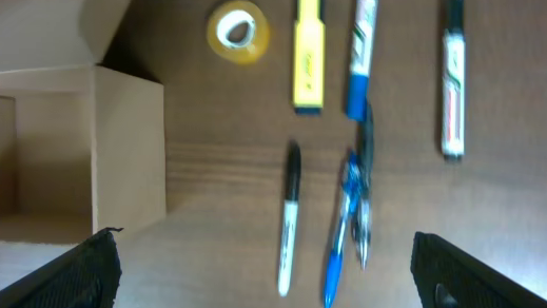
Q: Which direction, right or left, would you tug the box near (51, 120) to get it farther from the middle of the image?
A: left
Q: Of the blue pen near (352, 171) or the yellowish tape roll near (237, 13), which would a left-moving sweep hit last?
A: the yellowish tape roll
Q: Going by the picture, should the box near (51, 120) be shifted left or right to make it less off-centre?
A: right
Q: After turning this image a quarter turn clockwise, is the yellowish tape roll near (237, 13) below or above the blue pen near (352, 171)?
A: above
